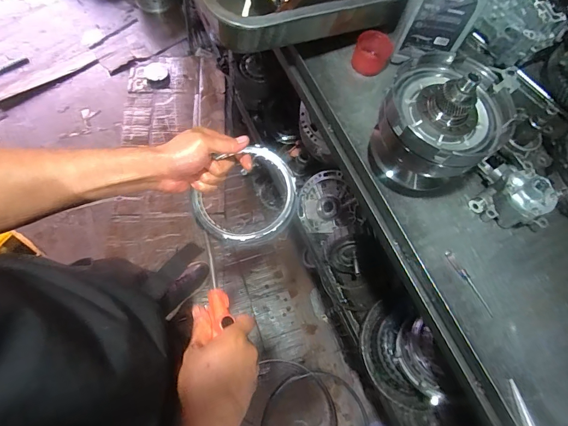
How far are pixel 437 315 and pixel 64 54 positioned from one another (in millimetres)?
2068

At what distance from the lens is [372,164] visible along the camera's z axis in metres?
0.637

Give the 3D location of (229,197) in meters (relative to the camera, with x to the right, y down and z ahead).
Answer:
(-0.230, -0.063, 1.523)

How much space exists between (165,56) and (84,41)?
0.458 meters

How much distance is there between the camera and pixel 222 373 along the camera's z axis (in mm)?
354

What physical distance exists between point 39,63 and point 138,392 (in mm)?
2056

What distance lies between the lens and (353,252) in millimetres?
926

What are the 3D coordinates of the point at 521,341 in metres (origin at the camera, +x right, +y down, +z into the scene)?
(0.362, 0.196, 0.555)

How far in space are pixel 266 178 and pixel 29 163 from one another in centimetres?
113.5

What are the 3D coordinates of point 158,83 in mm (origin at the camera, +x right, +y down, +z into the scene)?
(-606, -624, 1749)

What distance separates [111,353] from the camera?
31.0cm

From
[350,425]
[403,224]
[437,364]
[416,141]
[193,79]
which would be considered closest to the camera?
[416,141]

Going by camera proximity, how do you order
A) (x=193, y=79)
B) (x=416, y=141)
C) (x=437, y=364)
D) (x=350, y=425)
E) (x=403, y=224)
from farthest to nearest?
(x=193, y=79) > (x=350, y=425) > (x=437, y=364) > (x=403, y=224) > (x=416, y=141)

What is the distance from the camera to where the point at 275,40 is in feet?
2.053

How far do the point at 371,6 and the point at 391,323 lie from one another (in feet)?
2.186

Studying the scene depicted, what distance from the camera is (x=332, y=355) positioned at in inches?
53.22

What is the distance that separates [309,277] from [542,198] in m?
0.929

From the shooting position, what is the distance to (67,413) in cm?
23.8

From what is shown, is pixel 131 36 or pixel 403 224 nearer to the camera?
pixel 403 224

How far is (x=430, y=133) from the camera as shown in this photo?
51.6 cm

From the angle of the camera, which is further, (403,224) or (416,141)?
(403,224)

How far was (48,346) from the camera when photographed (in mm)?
249

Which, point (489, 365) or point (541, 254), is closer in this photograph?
point (489, 365)
